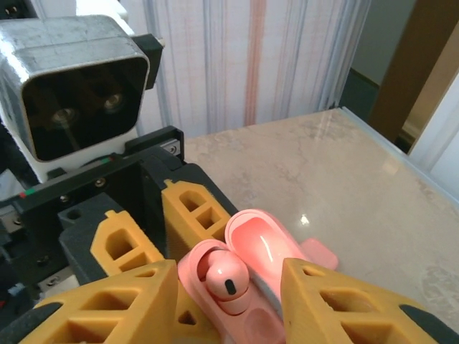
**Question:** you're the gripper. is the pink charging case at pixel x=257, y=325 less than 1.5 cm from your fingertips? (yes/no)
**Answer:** No

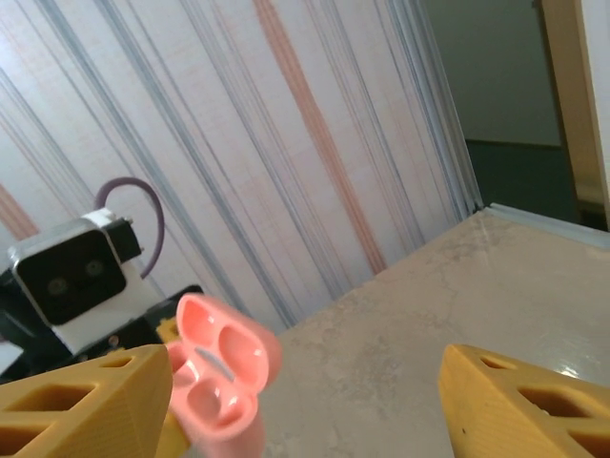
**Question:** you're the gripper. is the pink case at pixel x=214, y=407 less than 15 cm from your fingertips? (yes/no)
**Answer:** Yes

